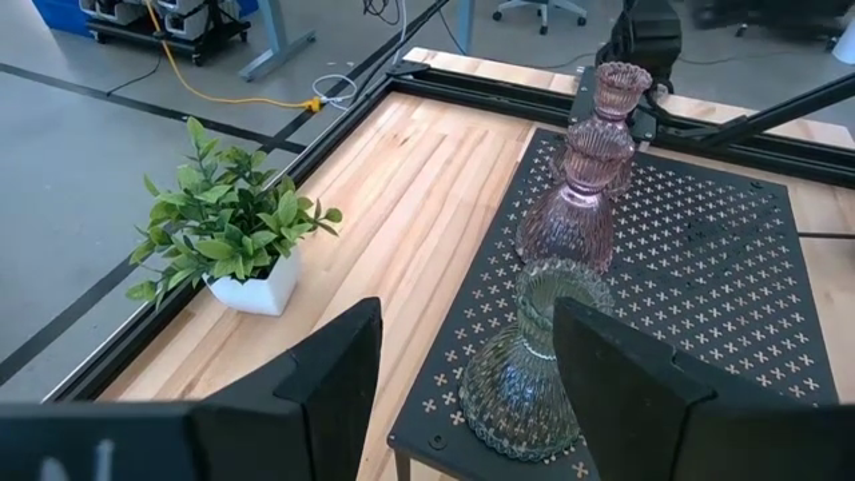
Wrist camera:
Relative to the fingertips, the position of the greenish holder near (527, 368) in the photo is lower.
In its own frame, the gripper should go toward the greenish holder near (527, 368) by 3.5 centimeters right and 7.0 centimeters down.
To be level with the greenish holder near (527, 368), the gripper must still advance 7.6 centimeters.
